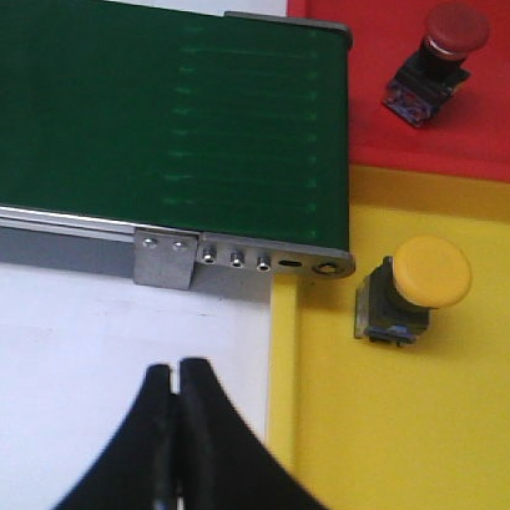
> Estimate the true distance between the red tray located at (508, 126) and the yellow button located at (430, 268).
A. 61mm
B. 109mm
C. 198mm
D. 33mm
C
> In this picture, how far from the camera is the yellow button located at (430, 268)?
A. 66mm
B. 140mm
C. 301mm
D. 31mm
C
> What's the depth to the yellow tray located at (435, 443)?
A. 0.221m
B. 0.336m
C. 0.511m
B
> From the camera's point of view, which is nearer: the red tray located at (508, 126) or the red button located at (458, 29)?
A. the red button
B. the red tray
A
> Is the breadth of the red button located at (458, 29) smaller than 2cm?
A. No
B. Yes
A
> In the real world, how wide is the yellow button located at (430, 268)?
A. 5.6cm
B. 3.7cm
B
